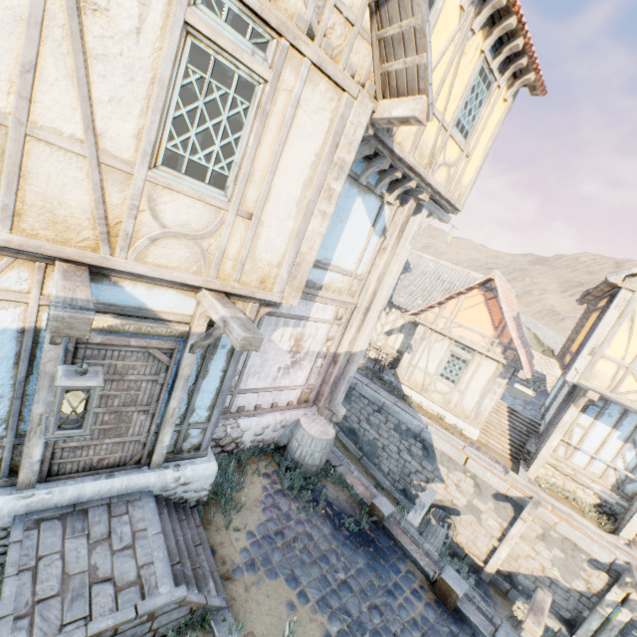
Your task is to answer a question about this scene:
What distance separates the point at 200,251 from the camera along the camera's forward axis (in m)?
3.84

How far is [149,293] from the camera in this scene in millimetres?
3900

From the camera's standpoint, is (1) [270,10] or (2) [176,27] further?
(1) [270,10]

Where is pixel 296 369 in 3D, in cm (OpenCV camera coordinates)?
(-53, 121, 749)

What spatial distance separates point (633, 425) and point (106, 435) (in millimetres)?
14770

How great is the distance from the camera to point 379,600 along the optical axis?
533 cm

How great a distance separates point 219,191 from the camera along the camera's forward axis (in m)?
3.68

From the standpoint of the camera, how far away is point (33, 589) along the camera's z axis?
3291 millimetres

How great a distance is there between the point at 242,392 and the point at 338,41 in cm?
596

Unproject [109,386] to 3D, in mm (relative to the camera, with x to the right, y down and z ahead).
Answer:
(-2647, 865, 4043)

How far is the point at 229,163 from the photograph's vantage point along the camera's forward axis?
3619 millimetres

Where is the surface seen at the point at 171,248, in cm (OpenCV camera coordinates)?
(-168, -80, 365)

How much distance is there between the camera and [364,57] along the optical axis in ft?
13.8

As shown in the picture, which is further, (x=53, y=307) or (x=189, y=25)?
(x=189, y=25)

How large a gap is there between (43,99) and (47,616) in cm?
480

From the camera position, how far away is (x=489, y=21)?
227 inches

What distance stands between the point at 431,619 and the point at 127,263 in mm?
7172

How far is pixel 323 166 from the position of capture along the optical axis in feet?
13.9

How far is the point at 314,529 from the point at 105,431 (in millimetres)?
4211

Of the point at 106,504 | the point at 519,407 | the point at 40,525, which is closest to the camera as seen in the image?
the point at 40,525

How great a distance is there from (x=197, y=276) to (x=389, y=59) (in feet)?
12.4

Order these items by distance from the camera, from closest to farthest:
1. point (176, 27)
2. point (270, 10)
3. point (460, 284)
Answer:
point (176, 27), point (270, 10), point (460, 284)

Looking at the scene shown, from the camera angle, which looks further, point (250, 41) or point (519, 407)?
point (519, 407)
